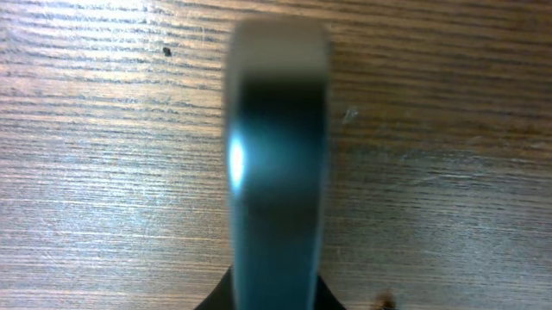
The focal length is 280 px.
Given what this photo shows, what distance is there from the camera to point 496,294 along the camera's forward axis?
0.129m

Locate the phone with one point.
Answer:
(276, 173)

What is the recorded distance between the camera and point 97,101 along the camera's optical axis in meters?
0.089

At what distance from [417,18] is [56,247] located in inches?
6.13

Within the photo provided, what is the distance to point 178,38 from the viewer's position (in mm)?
82

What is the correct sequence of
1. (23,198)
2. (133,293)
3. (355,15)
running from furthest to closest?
(133,293) → (23,198) → (355,15)

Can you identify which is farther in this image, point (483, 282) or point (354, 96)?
point (483, 282)

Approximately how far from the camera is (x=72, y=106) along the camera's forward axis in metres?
0.089

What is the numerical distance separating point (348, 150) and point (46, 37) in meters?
0.099

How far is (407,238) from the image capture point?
0.114 m

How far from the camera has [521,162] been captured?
10.0 cm

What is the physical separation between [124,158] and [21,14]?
49 millimetres

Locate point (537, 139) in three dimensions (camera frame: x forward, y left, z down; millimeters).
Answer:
(97, -91, -6)

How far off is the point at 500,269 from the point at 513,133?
0.066m

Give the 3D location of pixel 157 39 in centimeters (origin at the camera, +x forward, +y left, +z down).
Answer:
(8.2, 3.5, -3.4)

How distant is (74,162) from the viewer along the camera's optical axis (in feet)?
0.320

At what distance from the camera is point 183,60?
0.276 feet

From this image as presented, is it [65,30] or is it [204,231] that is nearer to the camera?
[65,30]
